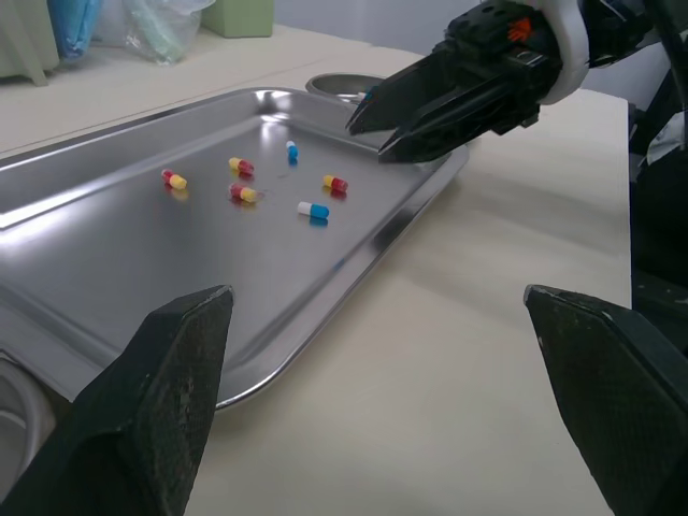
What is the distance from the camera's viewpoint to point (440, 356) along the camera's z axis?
180mm

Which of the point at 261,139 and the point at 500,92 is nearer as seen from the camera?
the point at 500,92

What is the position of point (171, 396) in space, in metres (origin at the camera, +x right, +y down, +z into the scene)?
(-0.027, 0.022, 0.065)

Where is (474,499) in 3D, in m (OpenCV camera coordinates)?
(0.040, 0.076, 0.132)

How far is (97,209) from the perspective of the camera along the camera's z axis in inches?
9.57

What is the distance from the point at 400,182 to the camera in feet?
1.004

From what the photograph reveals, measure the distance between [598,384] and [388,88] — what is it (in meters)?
0.219

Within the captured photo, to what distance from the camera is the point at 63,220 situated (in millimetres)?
231

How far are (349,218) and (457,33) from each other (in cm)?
11.5

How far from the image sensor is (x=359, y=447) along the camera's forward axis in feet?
0.469

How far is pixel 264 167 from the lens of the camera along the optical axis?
0.309 meters

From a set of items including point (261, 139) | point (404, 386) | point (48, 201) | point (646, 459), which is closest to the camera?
point (646, 459)

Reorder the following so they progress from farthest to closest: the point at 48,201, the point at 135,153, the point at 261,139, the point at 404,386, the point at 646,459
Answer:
the point at 261,139
the point at 135,153
the point at 48,201
the point at 404,386
the point at 646,459

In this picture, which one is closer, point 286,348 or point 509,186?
point 286,348

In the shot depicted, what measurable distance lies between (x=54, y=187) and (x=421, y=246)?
0.217 meters

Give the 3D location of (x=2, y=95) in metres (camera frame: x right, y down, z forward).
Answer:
(-0.307, -0.144, 0.374)

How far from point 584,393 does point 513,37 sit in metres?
0.181

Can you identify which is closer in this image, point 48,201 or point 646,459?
point 646,459

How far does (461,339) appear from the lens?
0.188 m

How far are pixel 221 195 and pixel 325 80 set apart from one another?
0.243m

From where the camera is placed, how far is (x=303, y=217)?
0.258m

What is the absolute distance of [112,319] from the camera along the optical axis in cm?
17.5

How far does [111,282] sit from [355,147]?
22.2cm
